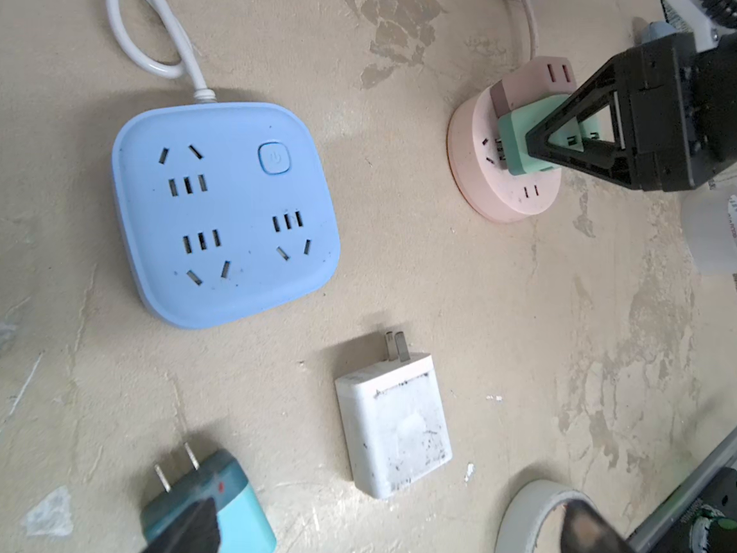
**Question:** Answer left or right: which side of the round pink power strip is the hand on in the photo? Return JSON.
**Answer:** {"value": "left"}

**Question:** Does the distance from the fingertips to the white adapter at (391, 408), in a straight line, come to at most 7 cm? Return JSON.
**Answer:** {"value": false}

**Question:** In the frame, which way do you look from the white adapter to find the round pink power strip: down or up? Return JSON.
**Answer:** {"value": "up"}

